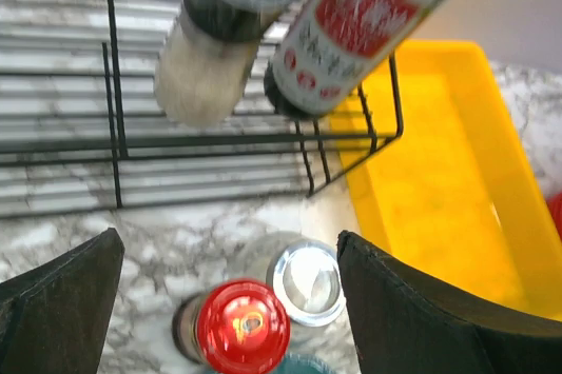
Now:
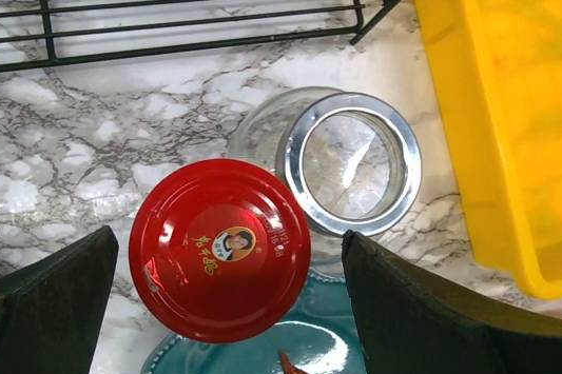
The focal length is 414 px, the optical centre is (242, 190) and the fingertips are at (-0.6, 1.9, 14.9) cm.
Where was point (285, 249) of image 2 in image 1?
[277, 328]
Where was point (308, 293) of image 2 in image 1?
[283, 368]
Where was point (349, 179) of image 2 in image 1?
[309, 290]
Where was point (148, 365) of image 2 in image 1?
out of view
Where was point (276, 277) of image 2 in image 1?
[273, 343]
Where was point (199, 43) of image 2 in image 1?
[211, 197]
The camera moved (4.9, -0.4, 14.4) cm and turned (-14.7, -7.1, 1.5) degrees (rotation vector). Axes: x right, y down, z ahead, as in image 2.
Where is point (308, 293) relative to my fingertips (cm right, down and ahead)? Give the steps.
Same point in image 1: (283, 368)
Lens distortion: small
Corrected for the turn = (283, 368) rotated by (14.7, 7.1, -1.5) degrees = (334, 253)
Shift in y = 253 - 293 = -40 px
Pixels from centre = 253 - 190 = 63 px
Depth = (focal length * move down - pixels from centre * move ahead) / shift = (414 * (-0.4) - 63 * 14.4) / (-40) = (-165.6 - 907.2) / (-40) = -1072.8 / (-40) = 26.8 cm
Right of the camera = (x - centre x) * depth / focal length = (308 - 242) * 26.8 / 414 = 4.3 cm
Down from the camera = (y - centre y) * depth / focal length = (293 - 190) * 26.8 / 414 = 6.7 cm
From the fingertips = (right, down, depth) - fingertips = (4.3, 6.7, 26.8) - (-0.6, 1.9, 14.9) = (4.9, 4.8, 11.9) cm
Between the fingers? no
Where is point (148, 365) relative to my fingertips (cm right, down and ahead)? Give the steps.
Same point in image 1: out of view, so can't triangulate
Depth ≈ 24.6 cm
Right of the camera = (x - centre x) * depth / focal length = (148 - 242) * 24.6 / 414 = -5.6 cm
Down from the camera = (y - centre y) * depth / focal length = (365 - 190) * 24.6 / 414 = 10.4 cm
From the fingertips = (right, down, depth) - fingertips = (-5.6, 10.4, 24.6) - (-0.6, 1.9, 14.9) = (-5.0, 8.5, 9.7) cm
Between the fingers? no
